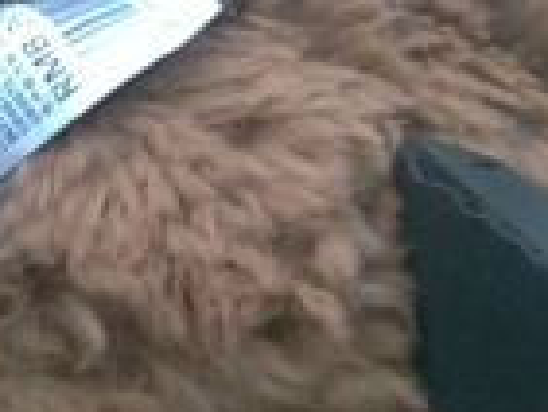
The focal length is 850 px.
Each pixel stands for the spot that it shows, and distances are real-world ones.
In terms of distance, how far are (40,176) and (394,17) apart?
53 mm

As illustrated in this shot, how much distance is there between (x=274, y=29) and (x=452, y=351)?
5.9 cm

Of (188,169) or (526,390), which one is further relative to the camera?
(188,169)

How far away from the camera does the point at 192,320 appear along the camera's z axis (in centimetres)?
11.1

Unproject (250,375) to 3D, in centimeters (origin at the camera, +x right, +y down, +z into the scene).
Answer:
(-0.4, 2.2, 11.3)

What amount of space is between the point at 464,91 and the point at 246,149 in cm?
3.0

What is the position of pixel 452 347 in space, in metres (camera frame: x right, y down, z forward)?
(0.018, 0.014, 0.093)

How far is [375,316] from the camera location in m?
0.099

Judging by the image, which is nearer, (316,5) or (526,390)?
(526,390)

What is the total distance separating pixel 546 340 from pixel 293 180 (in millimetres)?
45

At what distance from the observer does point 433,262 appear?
0.096m

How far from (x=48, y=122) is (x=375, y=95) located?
0.141ft

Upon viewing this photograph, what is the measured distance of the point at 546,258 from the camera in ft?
0.264

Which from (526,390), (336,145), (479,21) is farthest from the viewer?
(479,21)

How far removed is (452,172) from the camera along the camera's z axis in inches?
3.76

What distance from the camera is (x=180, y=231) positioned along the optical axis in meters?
0.113

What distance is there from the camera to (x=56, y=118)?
4.43 inches

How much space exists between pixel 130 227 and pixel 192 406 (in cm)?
2.5

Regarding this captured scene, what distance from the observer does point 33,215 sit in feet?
0.350

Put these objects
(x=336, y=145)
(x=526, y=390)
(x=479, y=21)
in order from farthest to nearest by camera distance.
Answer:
(x=479, y=21) → (x=336, y=145) → (x=526, y=390)

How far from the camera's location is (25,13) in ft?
0.383

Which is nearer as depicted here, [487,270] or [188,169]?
[487,270]

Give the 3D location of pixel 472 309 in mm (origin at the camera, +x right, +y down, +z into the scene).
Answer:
(19, 10, 90)
